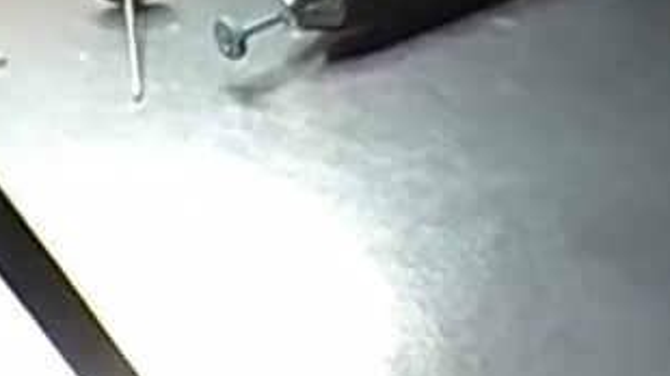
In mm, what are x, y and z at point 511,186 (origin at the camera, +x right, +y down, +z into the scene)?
(42, 0, 328)

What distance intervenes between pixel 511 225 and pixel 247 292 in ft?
0.20

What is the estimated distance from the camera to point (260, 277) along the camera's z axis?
32.1cm

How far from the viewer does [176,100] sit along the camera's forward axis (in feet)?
1.17

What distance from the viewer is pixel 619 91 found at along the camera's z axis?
0.35m

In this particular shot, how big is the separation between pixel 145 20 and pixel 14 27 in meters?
0.04

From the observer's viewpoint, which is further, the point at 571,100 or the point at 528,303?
the point at 571,100

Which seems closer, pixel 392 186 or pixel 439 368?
pixel 439 368

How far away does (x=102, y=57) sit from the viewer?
0.37 metres

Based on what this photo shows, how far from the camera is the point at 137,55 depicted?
0.37 metres

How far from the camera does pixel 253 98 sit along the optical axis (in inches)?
14.05

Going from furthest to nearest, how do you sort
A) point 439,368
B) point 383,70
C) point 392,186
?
point 383,70 > point 392,186 > point 439,368

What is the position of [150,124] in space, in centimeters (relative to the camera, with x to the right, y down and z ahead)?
(-4.6, -1.6, 35.1)

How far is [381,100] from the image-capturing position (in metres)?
0.35

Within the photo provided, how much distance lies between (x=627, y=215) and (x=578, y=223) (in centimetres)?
1.3

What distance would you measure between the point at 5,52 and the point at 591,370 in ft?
0.60

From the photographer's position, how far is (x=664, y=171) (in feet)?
1.09

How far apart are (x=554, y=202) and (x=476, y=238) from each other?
0.02 meters

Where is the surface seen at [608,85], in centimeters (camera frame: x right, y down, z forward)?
(7.1, -2.6, 35.7)

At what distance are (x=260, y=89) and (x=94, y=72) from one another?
4.5cm

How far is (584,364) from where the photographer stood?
0.29m

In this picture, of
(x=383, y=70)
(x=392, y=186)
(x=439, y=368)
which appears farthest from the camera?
(x=383, y=70)

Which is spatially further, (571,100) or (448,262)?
(571,100)
